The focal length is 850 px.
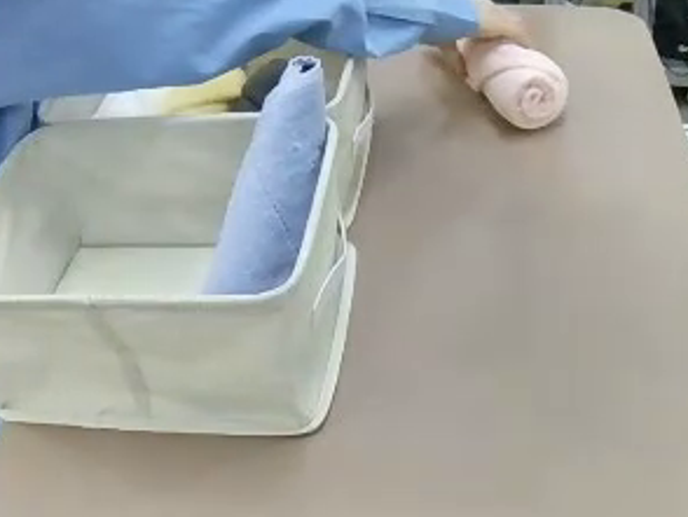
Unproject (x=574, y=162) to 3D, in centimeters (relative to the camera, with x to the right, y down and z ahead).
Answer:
(23.2, -9.9, 83.2)

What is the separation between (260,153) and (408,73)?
0.426m

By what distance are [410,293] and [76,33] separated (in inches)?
13.41

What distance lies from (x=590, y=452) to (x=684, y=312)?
0.171 m

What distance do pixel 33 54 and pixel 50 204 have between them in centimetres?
19.4

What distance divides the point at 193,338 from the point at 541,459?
25.5 centimetres

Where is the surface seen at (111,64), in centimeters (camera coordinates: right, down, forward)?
(-16.8, -14.4, 59.2)

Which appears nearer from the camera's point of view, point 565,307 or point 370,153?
point 565,307

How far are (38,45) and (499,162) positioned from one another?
18.34 inches

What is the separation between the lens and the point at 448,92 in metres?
0.953

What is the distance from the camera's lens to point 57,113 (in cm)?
77.9

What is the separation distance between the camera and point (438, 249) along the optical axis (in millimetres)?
751

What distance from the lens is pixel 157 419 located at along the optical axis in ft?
2.010

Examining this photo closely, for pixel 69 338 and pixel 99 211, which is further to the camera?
pixel 99 211

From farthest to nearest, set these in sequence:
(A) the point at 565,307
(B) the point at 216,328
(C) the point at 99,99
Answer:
(C) the point at 99,99, (A) the point at 565,307, (B) the point at 216,328

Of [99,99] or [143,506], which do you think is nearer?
[143,506]

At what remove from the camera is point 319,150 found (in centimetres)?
63.3

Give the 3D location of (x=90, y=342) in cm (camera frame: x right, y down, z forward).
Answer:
(-17.5, 5.6, 56.4)

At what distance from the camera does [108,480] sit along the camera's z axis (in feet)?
1.934

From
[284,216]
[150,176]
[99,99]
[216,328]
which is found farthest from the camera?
[99,99]

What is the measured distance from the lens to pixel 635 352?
63.9cm

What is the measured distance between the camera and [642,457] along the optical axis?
56.4cm

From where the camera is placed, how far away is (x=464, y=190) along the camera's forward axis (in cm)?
81.0
